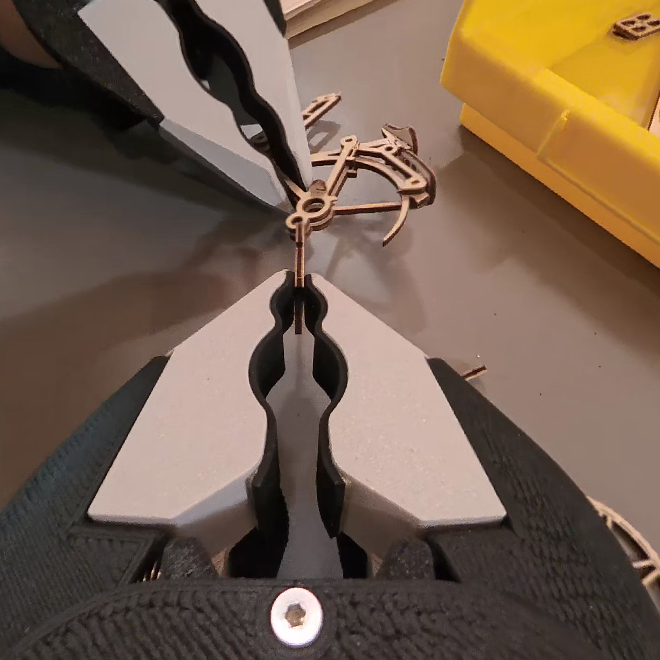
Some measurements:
Query: Can you measure point (477, 475) to point (22, 373)?
1) 16.8 cm
2) 1.8 cm
3) 8.0 cm
4) 3.8 cm
Result: 1)
Query: Depth-wise, how much farther is point (0, 203) than point (22, 373)?
1) 1.1 cm
2) 1.9 cm
3) 3.4 cm
Result: 3)
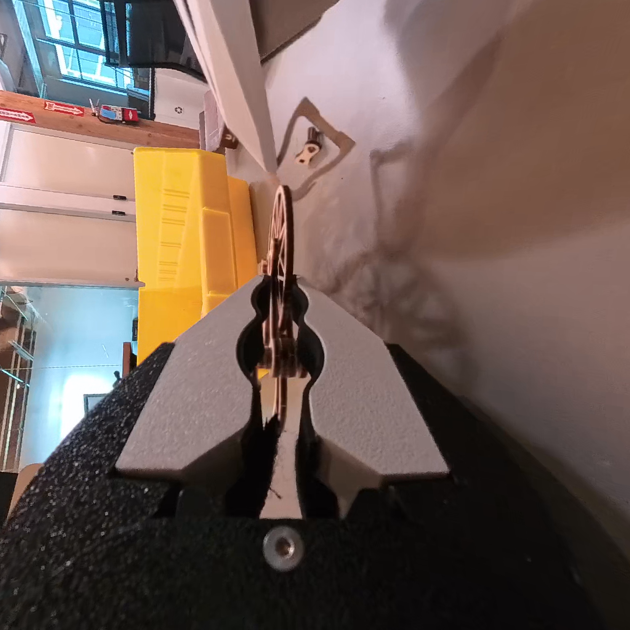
Query: Can you measure point (287, 250) to point (75, 291)?
1) 441.6 cm
2) 866.4 cm
3) 1700.0 cm
Result: 1)
Query: Depth-wise, how much farther is point (455, 80) than point (593, 274)?
1) 1.6 cm
2) 3.2 cm
3) 0.8 cm
4) 6.5 cm
Result: 2)
